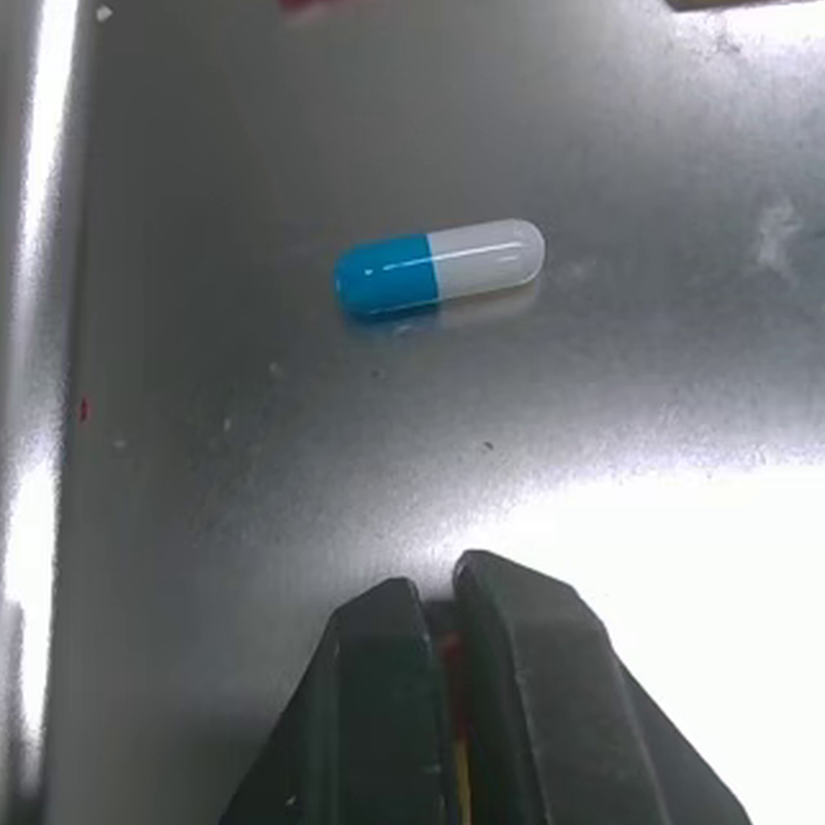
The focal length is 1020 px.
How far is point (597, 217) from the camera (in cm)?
10.8
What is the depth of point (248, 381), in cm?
10.9
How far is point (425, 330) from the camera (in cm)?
10.8
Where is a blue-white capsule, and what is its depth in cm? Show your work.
Location: (391, 276)
Edge pixels: (335, 286), (543, 251)
Span in the image = √((543 - 335)² + (286 - 251)²) = 211 px
Physical span ≈ 2.2 cm
Distance = focal length × physical span / span in the image = 1020 × 2.2 / 211 = 10.6 cm
